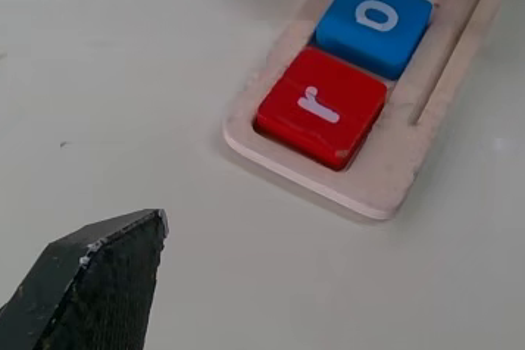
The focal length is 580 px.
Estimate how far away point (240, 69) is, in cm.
18.9
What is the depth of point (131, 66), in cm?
18.6
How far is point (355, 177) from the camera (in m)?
0.174
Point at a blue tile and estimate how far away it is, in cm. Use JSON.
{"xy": [374, 24], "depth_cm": 19.0}
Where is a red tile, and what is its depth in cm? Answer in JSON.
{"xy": [324, 103], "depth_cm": 17.5}
